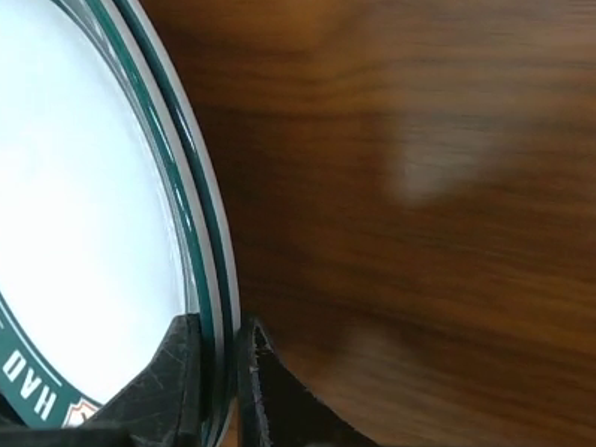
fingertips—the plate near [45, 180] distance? 3.1 in
